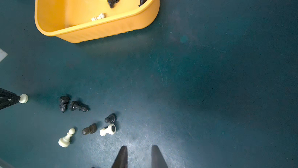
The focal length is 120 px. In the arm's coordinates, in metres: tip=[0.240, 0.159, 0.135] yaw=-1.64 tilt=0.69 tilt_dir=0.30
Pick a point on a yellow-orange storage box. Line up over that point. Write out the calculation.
Yellow-orange storage box: at (109, 27)
Spot straight below the gripper: (157, 128)
Error right in the image ≈ -0.071 m
Error up in the image ≈ 0.159 m
Image right, in the arm's axes = (cos(yaw), sin(yaw)) = (cos(-1.64), sin(-1.64)) = (-0.069, -0.998)
Image up, in the arm's axes = (-sin(yaw), cos(yaw)) = (0.998, -0.069)
Move = error right · image right + error up · image up = -0.071 · (-0.069, -0.998) + 0.159 · (0.998, -0.069) = (0.164, 0.060) m
New position = tip + move = (0.240, 0.159) + (0.164, 0.060) = (0.404, 0.219) m
Distance to move = √(0.164² + 0.060²) = 0.175 m
Lined up to begin with (within 0.02 m)? 0.175 ≥ 0.02, so no
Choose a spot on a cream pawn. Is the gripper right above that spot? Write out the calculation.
Cream pawn: at (24, 98)
Spot straight below the gripper: (157, 128)
Error right in the image ≈ -0.330 m
Error up in the image ≈ 0.052 m
Image right, in the arm's axes = (cos(yaw), sin(yaw)) = (cos(-1.64), sin(-1.64)) = (-0.069, -0.998)
Image up, in the arm's axes = (-sin(yaw), cos(yaw)) = (0.998, -0.069)
Move = error right · image right + error up · image up = -0.330 · (-0.069, -0.998) + 0.052 · (0.998, -0.069) = (0.075, 0.326) m
New position = tip + move = (0.240, 0.159) + (0.075, 0.326) = (0.315, 0.485) m
Distance to move = √(0.075² + 0.326²) = 0.335 m
Lined up (within 0.02 m)? 0.335 ≥ 0.02, so no
